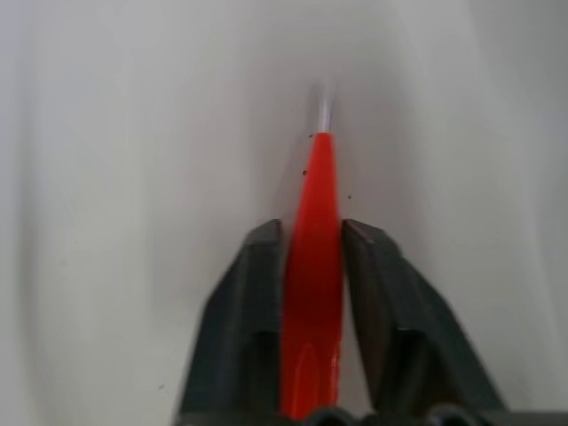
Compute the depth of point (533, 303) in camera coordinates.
The photo places point (533, 303) at a depth of 101 millimetres.
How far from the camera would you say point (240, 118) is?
Point (240, 118) has a depth from the camera of 116 millimetres.
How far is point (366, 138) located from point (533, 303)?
From point (366, 138) to point (533, 303) it is 70 millimetres.
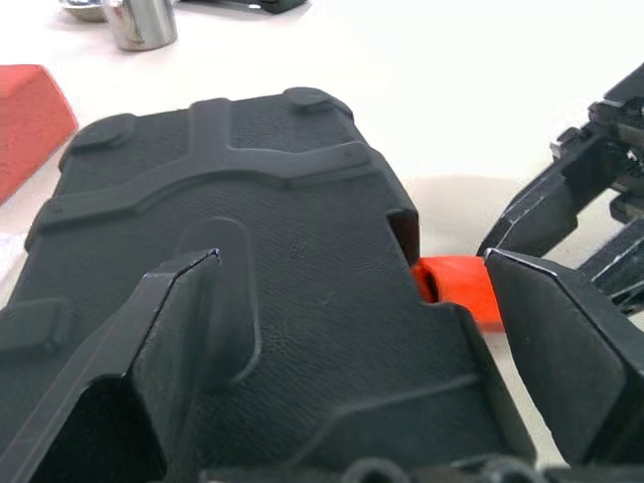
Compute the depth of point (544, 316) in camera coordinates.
The photo places point (544, 316) at a depth of 77 millimetres.
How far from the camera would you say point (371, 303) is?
Point (371, 303) has a depth from the camera of 107 millimetres.
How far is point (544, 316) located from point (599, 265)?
From point (544, 316) to point (599, 265) it is 63 millimetres.
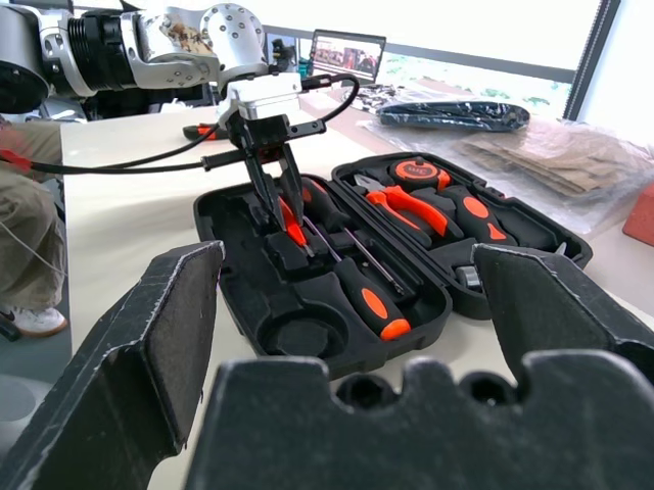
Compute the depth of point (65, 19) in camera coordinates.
The photo places point (65, 19) at a depth of 306 millimetres.
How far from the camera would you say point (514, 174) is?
Point (514, 174) has a depth from the camera of 498 millimetres.
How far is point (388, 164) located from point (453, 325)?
From point (388, 164) to point (453, 325) it is 238 millimetres.
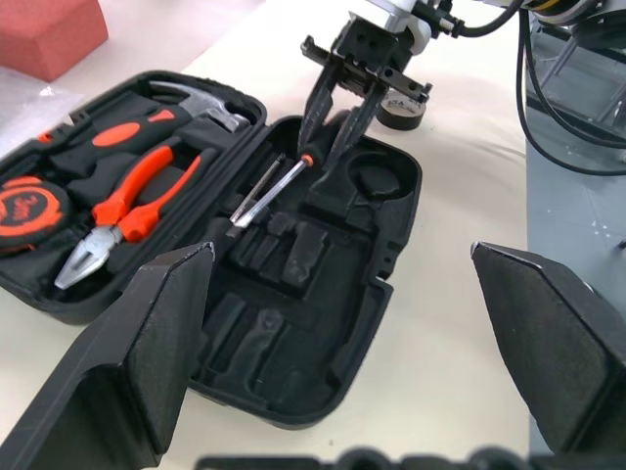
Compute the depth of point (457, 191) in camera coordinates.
The photo places point (457, 191) at a depth of 363 millimetres.
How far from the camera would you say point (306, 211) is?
Point (306, 211) has a depth from the camera of 308 millimetres.
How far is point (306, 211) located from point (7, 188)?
From point (306, 211) to point (7, 188) it is 216 millimetres.
